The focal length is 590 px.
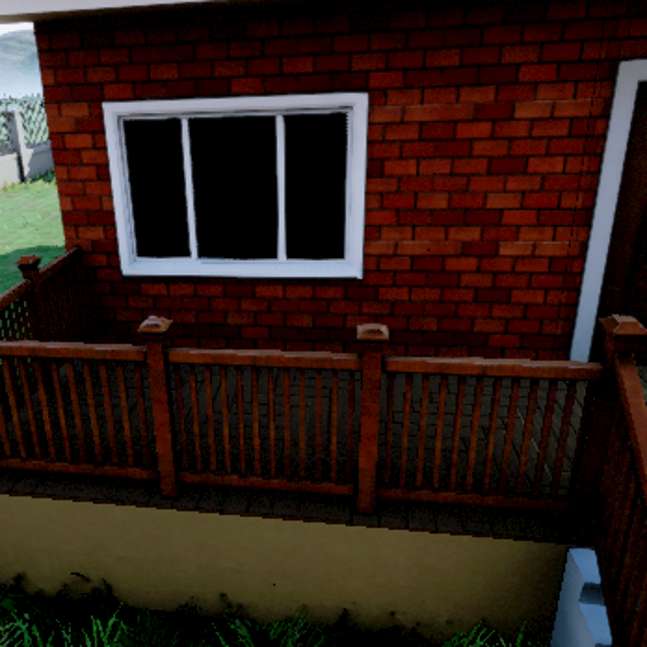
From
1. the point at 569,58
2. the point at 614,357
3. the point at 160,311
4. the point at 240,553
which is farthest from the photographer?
the point at 160,311

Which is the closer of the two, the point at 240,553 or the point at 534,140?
the point at 240,553

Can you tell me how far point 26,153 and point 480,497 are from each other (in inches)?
770

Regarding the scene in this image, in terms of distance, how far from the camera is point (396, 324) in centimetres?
501

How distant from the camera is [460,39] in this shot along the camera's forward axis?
13.6 feet

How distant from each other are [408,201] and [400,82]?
2.82 feet

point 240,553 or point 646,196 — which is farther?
point 646,196

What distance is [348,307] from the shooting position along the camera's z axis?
4.96m

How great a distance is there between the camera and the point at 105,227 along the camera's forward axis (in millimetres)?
4741

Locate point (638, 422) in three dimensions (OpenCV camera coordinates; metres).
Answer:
(1.28, 0.40, 2.73)

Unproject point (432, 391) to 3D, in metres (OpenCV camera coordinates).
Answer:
(0.77, 0.49, 4.62)

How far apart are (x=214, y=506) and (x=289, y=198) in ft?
7.93

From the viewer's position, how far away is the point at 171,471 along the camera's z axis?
3294mm

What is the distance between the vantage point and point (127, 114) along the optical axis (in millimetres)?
4357

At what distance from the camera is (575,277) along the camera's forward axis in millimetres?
4811

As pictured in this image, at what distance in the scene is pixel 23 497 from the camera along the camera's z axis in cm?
335

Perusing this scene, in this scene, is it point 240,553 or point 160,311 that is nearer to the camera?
point 240,553

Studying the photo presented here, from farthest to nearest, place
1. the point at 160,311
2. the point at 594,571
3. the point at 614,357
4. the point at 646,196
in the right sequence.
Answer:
the point at 160,311, the point at 646,196, the point at 594,571, the point at 614,357

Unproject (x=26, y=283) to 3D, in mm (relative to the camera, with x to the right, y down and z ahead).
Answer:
(-2122, -287, 3963)

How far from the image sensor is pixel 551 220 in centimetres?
464

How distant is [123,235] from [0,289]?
210 inches

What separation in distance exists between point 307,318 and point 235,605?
2.26m

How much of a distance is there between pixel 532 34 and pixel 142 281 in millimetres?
3421
